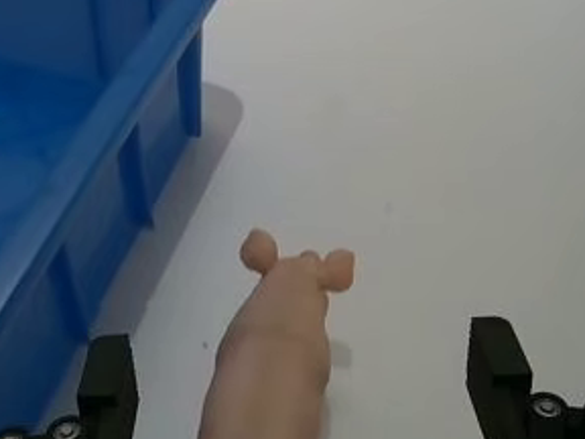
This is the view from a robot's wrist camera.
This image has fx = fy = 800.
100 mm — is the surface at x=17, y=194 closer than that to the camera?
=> No.
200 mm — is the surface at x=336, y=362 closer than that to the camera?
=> No.
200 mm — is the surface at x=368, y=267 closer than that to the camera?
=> No.
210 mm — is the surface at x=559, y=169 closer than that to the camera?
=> No.
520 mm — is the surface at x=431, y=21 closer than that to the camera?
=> Yes.
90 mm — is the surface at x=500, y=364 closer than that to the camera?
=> No.
